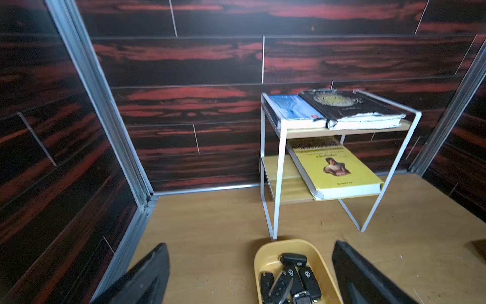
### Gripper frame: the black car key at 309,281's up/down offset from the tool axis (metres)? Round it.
Down 0.35 metres.

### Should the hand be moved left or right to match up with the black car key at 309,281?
Right.

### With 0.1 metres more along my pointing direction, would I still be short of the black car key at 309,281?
Yes.

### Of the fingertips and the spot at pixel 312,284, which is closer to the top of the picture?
The fingertips.

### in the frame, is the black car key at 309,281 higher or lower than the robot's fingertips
Lower.

